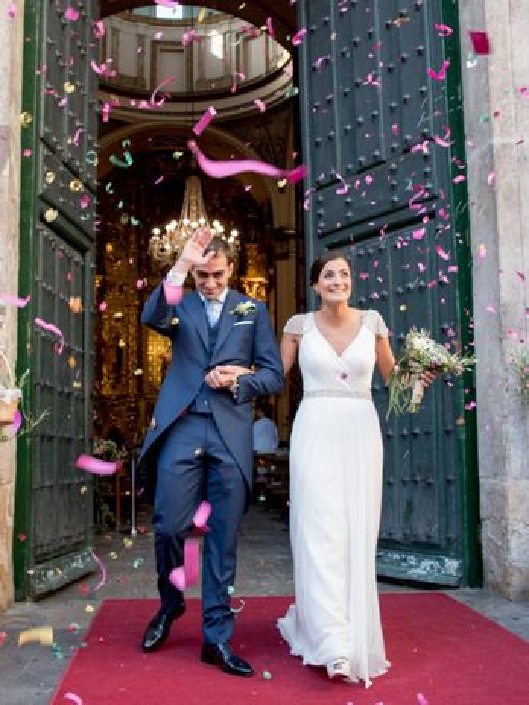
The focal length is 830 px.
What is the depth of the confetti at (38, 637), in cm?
412.5
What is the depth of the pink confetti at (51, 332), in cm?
548.8
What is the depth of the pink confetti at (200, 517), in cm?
369.5
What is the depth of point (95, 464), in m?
5.62
